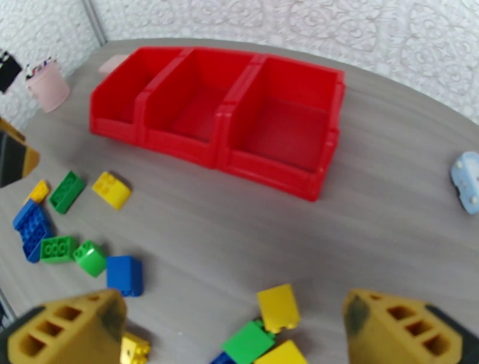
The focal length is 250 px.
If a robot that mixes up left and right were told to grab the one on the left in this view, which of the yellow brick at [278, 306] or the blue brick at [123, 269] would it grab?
The yellow brick
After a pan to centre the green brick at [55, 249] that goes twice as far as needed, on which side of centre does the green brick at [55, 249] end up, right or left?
Right
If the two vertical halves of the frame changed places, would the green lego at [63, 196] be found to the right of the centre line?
Yes
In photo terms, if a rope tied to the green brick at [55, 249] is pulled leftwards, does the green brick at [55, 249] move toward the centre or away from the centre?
Away from the centre
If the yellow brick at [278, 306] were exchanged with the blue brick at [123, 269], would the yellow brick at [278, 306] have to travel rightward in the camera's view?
No
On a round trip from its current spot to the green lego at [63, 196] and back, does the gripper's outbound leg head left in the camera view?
Yes
